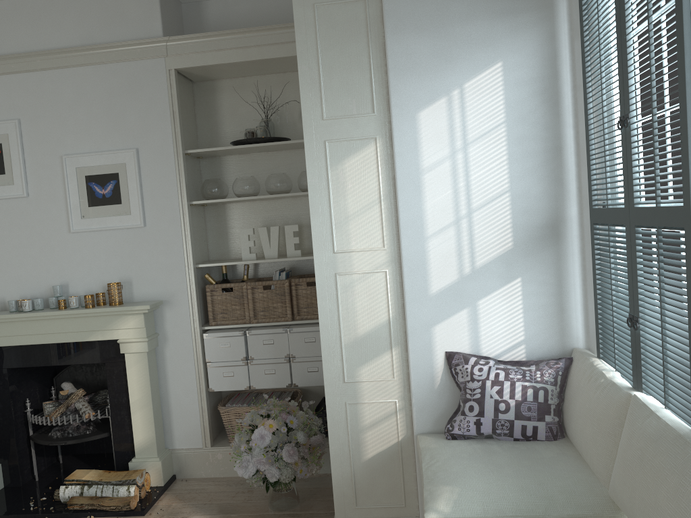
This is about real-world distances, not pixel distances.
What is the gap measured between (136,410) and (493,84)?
2.86m

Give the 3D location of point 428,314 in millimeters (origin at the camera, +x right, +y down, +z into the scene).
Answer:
(373, 251, 2697)

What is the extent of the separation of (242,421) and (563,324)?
1.77 metres

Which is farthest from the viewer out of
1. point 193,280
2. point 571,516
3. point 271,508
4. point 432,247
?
point 193,280

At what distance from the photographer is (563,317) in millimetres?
2640

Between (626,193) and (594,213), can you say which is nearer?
(626,193)

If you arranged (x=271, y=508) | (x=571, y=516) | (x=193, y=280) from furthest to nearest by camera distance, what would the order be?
(x=193, y=280), (x=271, y=508), (x=571, y=516)

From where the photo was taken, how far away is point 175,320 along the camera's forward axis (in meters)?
3.86

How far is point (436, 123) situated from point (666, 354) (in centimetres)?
134

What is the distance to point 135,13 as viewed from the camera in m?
3.74

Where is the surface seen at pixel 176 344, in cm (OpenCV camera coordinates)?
(-109, 56, 387)

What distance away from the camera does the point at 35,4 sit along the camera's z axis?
12.4ft

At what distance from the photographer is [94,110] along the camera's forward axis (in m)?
3.81

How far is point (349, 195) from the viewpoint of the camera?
8.95 feet

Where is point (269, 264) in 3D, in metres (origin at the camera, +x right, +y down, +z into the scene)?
(-0.53, 0.04, 4.16)

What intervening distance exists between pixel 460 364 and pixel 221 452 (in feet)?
6.47

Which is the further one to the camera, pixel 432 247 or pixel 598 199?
pixel 432 247

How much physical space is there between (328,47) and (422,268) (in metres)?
1.08

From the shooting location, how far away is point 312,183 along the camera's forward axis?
274 centimetres

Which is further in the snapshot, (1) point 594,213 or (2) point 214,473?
(2) point 214,473

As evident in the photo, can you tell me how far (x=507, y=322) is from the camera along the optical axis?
2.66m

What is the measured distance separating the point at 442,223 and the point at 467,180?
8.6 inches

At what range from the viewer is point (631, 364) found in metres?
2.08
